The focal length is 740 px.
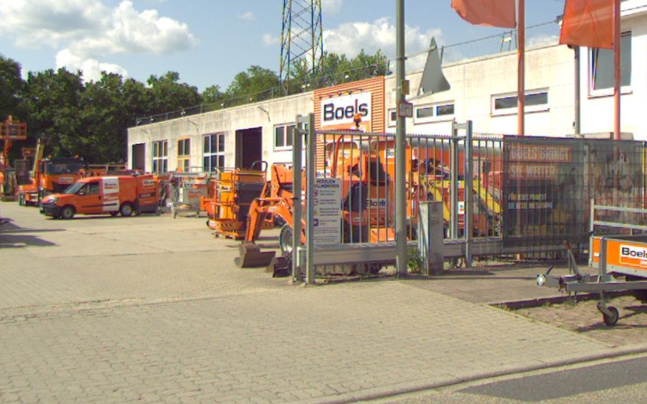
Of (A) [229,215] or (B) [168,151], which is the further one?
(B) [168,151]

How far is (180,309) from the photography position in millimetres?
9349

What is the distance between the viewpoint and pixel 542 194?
12.3 metres

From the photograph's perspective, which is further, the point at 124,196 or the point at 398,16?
the point at 124,196

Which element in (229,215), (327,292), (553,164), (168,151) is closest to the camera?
(327,292)

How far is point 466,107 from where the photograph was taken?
25098 millimetres

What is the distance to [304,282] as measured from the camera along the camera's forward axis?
10030 millimetres

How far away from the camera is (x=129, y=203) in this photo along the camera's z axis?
34.7 metres

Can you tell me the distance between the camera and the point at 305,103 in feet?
113

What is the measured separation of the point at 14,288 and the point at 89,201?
73.5 ft

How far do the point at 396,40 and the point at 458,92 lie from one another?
1562 centimetres

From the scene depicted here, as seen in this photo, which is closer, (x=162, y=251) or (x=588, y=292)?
(x=588, y=292)

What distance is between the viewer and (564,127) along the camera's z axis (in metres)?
21.6

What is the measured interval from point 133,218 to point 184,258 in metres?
19.9

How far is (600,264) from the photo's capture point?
27.4ft

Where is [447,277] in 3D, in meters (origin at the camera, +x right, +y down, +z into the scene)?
(1.83, 1.07, 10.98)

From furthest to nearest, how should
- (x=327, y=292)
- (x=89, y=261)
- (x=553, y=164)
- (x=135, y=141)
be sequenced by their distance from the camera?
(x=135, y=141) → (x=89, y=261) → (x=553, y=164) → (x=327, y=292)

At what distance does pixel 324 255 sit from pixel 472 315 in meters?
2.53

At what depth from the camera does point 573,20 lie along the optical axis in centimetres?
1387

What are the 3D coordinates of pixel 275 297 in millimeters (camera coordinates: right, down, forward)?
(-650, 1231, 10083)

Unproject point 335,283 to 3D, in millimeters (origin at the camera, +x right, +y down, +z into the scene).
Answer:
(184, 1177, 11197)

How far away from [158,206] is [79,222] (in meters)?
4.38

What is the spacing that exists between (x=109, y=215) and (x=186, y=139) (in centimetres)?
1463
